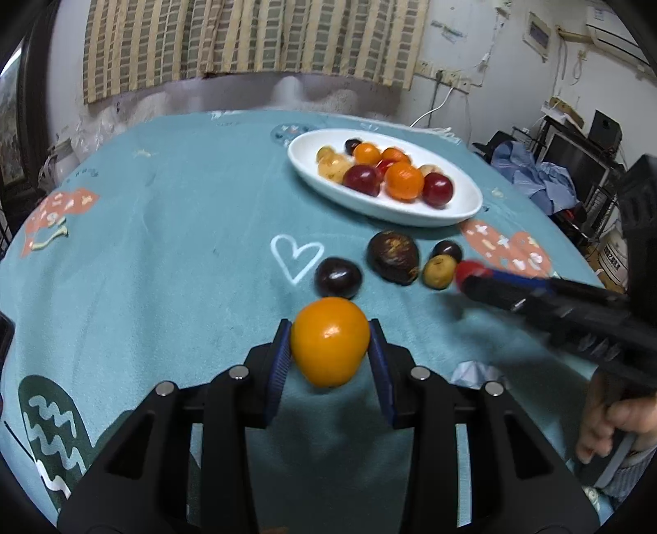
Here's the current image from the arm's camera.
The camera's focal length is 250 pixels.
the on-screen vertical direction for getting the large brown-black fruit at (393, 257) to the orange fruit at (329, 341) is down
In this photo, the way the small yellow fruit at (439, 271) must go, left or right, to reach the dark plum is left.
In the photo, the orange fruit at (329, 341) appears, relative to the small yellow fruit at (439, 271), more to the left.
